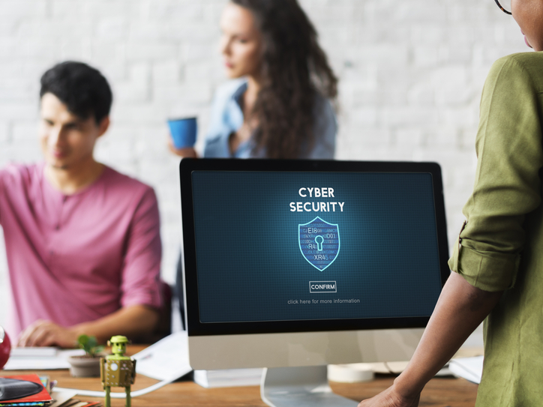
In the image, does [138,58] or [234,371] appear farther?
[138,58]

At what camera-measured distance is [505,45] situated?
2.85m

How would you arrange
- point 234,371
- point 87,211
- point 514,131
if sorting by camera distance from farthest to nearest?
1. point 87,211
2. point 234,371
3. point 514,131

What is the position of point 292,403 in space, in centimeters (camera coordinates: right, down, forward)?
(4, 36, 113)

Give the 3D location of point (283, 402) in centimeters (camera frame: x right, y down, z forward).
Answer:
(2, 36, 114)

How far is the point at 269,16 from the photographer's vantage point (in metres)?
2.70

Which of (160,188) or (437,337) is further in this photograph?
(160,188)

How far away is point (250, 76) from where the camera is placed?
106 inches

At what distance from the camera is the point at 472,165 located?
283cm

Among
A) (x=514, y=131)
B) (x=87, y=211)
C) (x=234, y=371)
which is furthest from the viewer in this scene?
(x=87, y=211)

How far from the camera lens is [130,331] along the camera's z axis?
2.19 m

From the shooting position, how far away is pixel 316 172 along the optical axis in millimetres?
1224

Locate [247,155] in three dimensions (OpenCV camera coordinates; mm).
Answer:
(-103, -204, 2668)

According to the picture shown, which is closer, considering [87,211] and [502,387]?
[502,387]

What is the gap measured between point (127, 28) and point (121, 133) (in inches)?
17.8

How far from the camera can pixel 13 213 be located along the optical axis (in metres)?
2.49

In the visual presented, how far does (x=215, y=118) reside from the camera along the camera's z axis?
2.71m

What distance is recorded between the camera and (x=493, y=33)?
2845 mm

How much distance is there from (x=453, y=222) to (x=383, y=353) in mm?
1788

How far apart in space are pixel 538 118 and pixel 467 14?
2.32 metres

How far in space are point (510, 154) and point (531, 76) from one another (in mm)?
96

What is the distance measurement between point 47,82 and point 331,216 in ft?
5.62

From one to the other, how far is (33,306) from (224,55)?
1.30 meters
